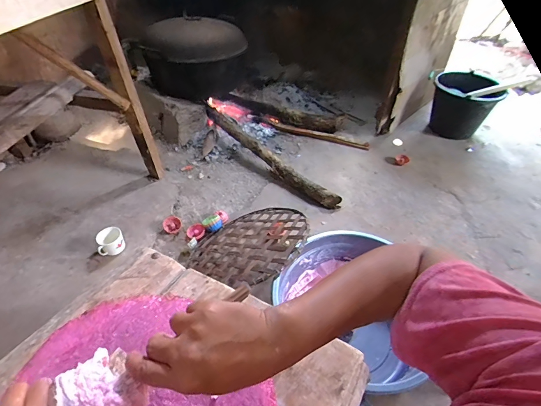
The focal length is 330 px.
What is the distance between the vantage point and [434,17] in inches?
52.30

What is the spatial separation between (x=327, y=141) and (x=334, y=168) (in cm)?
21.3

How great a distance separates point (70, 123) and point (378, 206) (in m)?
1.499

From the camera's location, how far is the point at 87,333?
1.828 ft

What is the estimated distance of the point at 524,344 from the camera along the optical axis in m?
0.231

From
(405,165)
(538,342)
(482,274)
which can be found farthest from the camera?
(405,165)

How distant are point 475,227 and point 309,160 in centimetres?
71.4

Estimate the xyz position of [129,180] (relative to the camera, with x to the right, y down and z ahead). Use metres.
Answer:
(-0.598, -0.095, 1.380)

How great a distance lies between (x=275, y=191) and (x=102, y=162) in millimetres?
787

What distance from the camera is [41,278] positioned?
1.027 meters

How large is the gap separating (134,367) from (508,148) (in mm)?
1808

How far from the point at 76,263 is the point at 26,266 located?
15.8 cm

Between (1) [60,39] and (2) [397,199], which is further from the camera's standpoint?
(1) [60,39]

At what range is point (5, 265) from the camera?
1.067 m

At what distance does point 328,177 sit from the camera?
1.378 metres

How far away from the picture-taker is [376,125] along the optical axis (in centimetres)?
161.2

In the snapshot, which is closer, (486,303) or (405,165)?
(486,303)

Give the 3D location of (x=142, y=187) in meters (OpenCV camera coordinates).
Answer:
(-0.530, -0.065, 1.348)

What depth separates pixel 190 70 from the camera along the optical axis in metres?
1.577

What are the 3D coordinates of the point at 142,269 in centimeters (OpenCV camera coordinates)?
(-26.8, 13.9, 68.0)

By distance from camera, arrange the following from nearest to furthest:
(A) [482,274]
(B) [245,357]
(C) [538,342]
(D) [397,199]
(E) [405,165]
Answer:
(C) [538,342] < (B) [245,357] < (A) [482,274] < (D) [397,199] < (E) [405,165]

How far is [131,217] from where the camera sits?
1.190 m

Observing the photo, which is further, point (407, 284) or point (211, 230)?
point (211, 230)
